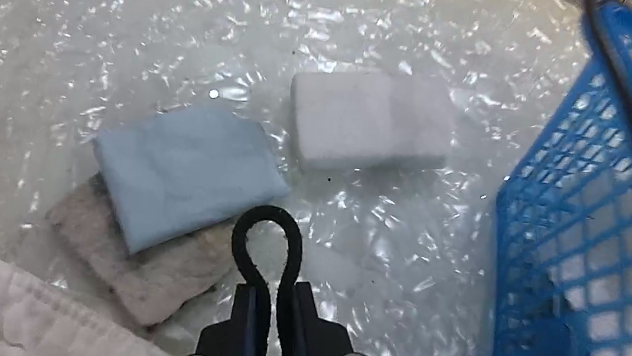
In image terms, the vertical direction the light blue cloth seen at (179, 172) must move to reach the grey cloth seen at (152, 282) is down.
The light blue cloth seen at (179, 172) is the target; the vertical direction the blue basket seen at (566, 226) needs to travel in the image is up.
Along the image's vertical axis, the grey cloth seen at (152, 282) is displaced from the white cloth seen at (352, 119) in this direction: down.
Pushing the white cloth seen at (352, 119) to the blue basket seen at (566, 226) moves it, in depth from the camera, closer
Distance to the camera of the light blue cloth seen at (179, 172), compared with the blue basket seen at (566, 226): farther.
To place the grey cloth seen at (152, 282) at the blue basket seen at (566, 226), the robot would have to move it horizontally to the right in the image.
To place the light blue cloth seen at (179, 172) at the white cloth seen at (352, 119), the robot would have to move it horizontally to the right in the image.
